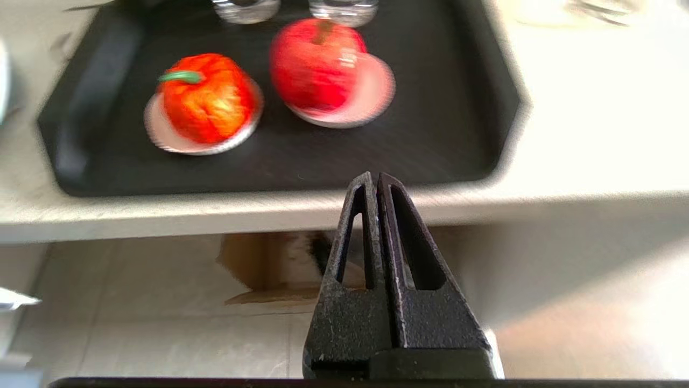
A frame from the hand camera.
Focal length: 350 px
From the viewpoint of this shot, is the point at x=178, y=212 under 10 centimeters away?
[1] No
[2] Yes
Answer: [1]
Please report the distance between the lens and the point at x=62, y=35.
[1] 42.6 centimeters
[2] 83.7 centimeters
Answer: [1]
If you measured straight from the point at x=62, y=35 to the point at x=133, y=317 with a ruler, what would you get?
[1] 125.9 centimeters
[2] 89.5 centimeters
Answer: [2]
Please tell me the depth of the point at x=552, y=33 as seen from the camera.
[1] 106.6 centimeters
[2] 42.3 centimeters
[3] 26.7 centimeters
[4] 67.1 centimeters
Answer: [2]
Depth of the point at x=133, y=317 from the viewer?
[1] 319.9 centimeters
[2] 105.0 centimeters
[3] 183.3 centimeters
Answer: [2]
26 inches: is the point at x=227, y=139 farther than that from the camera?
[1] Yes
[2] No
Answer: [2]
